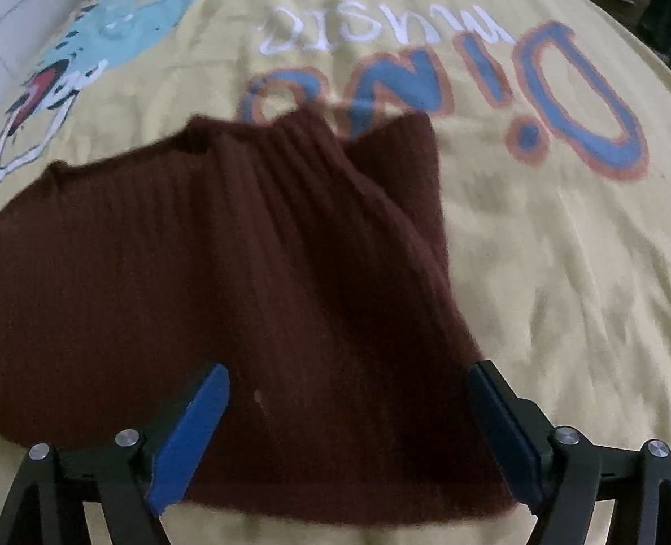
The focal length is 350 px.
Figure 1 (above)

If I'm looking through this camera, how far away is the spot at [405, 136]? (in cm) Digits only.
16.7

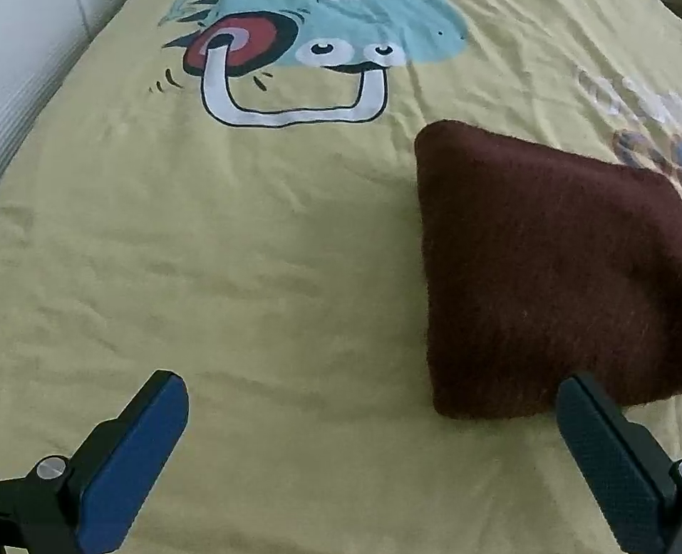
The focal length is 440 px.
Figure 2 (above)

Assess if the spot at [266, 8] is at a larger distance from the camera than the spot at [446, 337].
Yes.

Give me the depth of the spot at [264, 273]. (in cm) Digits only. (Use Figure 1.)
16.7

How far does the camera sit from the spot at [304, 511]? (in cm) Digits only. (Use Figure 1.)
13.0

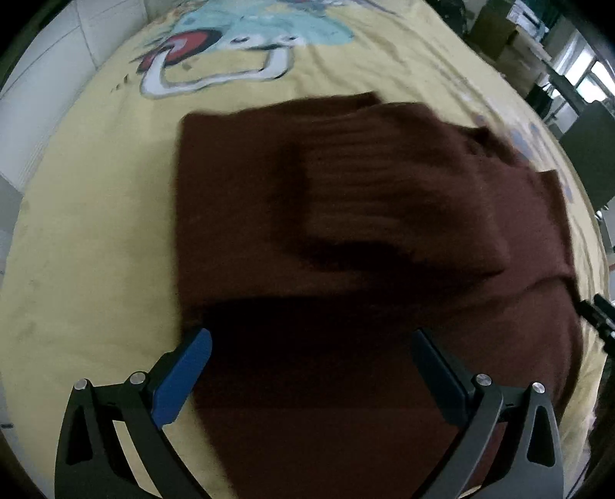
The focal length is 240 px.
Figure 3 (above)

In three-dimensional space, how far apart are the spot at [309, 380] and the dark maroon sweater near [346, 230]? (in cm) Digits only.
9.5

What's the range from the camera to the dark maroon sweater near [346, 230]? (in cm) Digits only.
13.5

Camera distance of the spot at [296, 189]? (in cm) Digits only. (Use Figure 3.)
14.5

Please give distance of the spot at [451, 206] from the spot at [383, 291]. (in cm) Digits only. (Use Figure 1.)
8.2

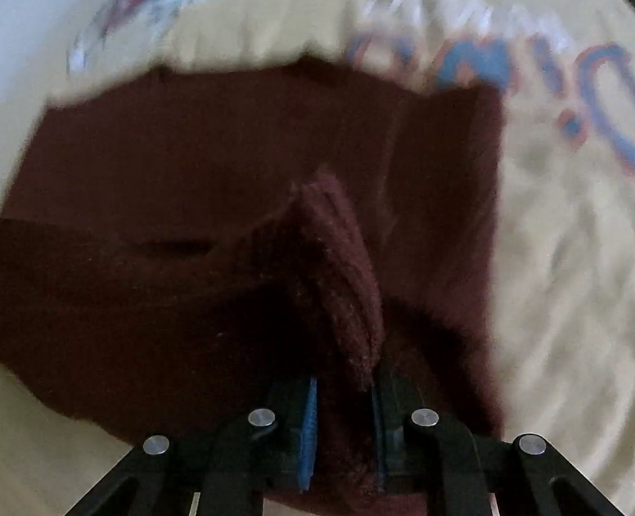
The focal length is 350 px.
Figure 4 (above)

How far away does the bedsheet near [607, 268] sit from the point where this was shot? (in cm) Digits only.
17.7

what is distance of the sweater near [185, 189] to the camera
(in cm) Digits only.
23.6

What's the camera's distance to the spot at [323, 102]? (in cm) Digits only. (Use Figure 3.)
19.6

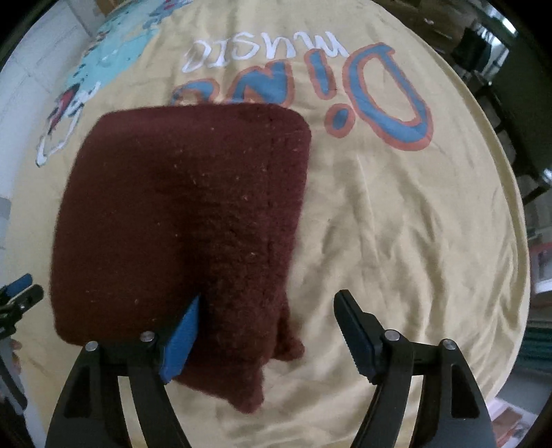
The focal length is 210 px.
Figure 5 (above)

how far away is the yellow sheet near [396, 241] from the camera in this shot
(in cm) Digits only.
17.3

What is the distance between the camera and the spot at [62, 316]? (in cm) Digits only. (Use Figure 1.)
18.5

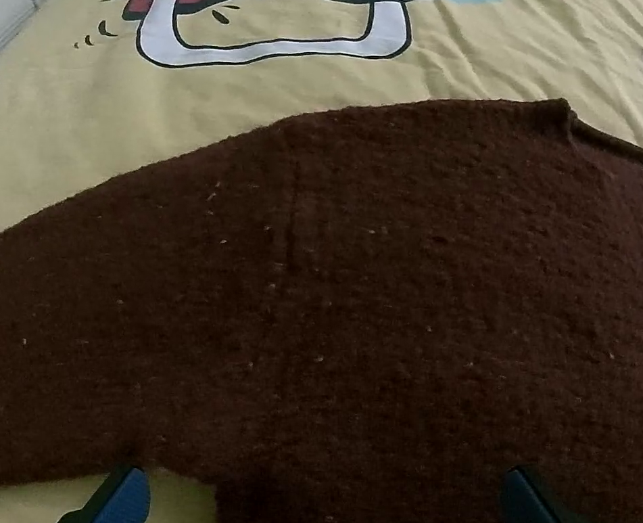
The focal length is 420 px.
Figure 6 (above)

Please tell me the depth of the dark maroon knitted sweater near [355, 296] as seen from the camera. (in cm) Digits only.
16.9

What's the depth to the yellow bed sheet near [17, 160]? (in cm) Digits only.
26.2

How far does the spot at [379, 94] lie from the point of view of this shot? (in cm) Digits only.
25.5

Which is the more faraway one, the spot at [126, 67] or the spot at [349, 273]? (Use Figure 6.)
spot at [126, 67]

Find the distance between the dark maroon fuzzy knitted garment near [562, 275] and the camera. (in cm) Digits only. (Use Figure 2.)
27.4

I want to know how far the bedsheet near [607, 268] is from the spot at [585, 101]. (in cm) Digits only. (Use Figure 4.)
17.8

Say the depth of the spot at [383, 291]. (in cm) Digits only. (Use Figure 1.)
14.9

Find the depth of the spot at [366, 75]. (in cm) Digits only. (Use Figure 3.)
24.8

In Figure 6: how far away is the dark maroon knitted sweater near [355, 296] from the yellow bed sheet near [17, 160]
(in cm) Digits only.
29.1

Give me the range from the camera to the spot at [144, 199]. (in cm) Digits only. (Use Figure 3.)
17.0

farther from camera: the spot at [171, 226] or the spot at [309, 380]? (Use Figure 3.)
spot at [171, 226]

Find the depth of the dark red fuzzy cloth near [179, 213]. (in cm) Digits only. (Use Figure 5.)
12.5

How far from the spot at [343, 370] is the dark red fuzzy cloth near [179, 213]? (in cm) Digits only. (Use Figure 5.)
18.8

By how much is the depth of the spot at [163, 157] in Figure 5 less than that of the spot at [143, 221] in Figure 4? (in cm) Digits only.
10.5

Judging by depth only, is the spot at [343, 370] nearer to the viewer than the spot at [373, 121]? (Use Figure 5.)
Yes.

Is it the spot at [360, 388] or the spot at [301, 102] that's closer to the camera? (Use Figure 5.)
spot at [360, 388]

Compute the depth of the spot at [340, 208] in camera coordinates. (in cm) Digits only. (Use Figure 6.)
18.9

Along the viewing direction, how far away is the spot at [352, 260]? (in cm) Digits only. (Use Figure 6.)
17.6

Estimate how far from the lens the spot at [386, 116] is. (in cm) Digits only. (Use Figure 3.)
16.1

